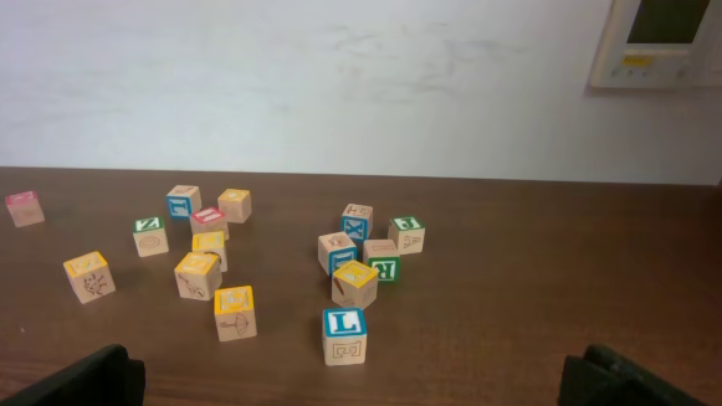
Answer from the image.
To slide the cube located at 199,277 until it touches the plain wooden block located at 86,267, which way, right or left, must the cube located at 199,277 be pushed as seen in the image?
left

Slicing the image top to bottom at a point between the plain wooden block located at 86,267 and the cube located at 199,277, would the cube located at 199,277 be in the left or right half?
right

